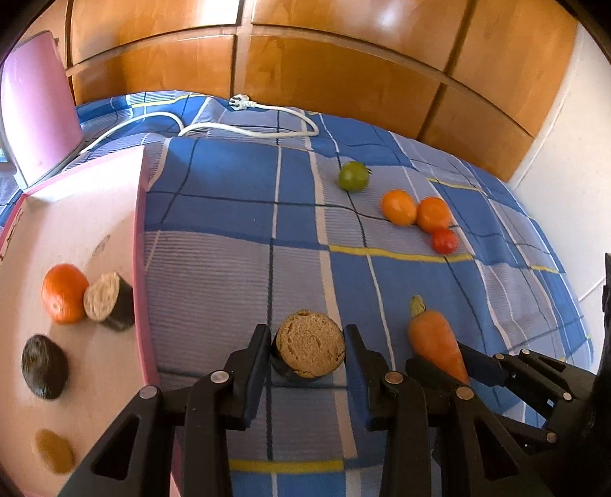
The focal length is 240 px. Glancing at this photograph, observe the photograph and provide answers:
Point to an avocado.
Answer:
(45,367)

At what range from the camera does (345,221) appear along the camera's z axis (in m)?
0.217

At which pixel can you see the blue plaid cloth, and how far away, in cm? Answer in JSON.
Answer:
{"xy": [229, 269], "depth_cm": 16.2}

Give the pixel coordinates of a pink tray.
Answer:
(90, 213)

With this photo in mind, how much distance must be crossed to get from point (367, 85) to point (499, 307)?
409 mm

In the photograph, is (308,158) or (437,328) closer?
(437,328)

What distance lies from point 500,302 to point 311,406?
21.8 cm

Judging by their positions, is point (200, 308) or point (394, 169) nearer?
point (200, 308)

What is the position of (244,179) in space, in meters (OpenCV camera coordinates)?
(-0.060, -0.069, 0.230)

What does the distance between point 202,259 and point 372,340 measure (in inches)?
5.10

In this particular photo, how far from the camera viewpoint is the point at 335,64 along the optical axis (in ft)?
1.084

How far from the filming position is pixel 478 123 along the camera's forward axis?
40.1 centimetres

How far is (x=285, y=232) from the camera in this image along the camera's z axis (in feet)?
0.638

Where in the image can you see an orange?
[62,293]

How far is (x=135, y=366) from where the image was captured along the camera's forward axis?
0.328 ft

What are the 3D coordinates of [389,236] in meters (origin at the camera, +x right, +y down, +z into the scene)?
(0.078, -0.012, 0.217)

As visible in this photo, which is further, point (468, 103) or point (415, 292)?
point (468, 103)

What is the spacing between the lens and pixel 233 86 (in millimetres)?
350

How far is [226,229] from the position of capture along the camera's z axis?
0.184 meters

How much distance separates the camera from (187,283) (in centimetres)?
14.7

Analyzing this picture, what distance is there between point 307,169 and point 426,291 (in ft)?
0.569
